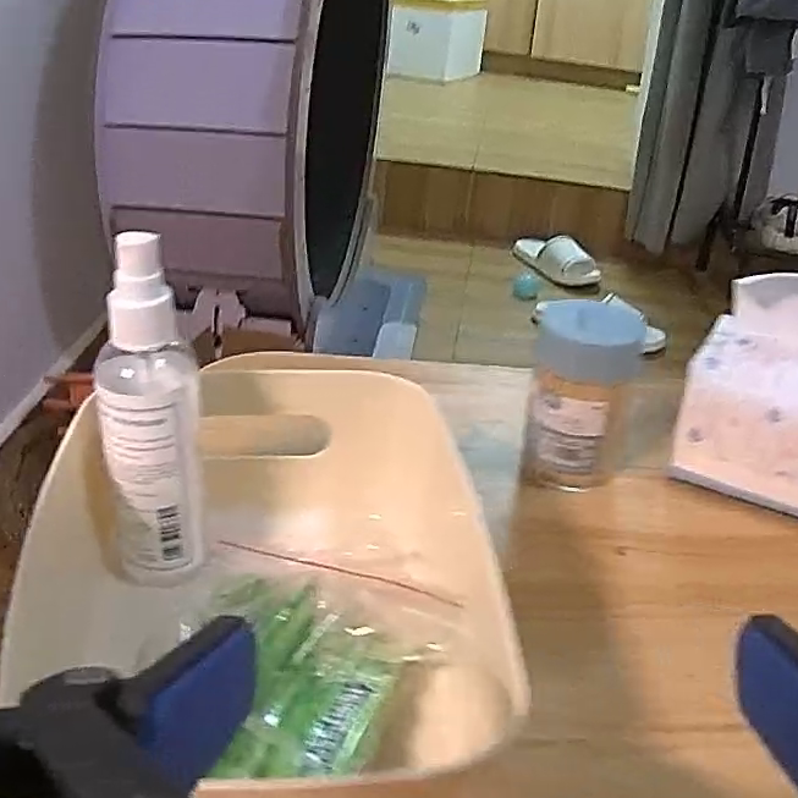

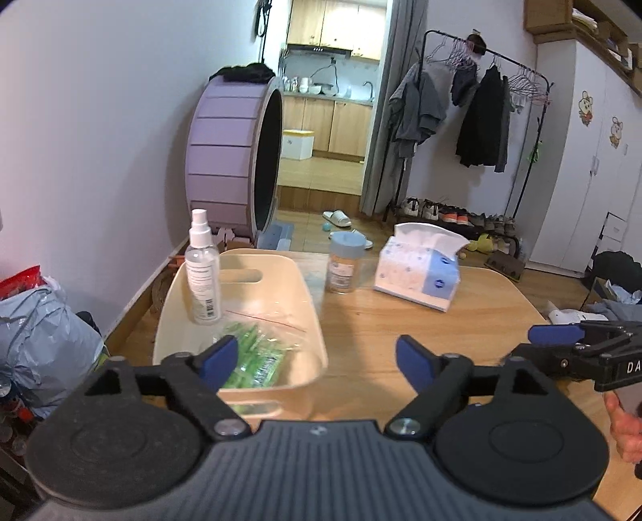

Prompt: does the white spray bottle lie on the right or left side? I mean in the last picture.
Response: left

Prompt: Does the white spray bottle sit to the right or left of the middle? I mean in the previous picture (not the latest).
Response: left

